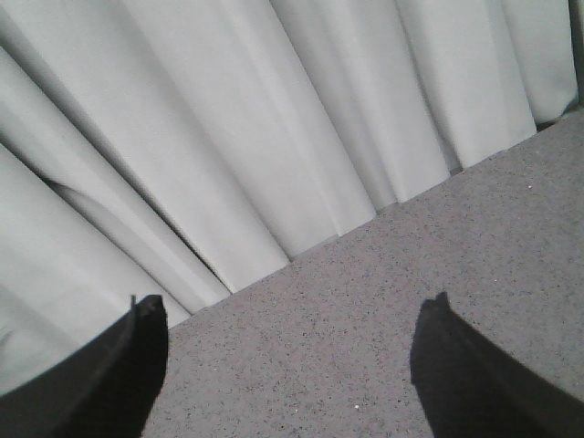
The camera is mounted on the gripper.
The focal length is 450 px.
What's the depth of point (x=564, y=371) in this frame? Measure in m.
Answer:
0.462 m
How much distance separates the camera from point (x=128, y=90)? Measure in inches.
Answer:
20.0 in
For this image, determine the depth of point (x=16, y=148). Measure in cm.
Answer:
50.4 cm
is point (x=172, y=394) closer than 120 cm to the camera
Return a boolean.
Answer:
true
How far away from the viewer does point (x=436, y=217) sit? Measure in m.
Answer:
0.671 m
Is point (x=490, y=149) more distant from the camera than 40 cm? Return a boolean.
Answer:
true
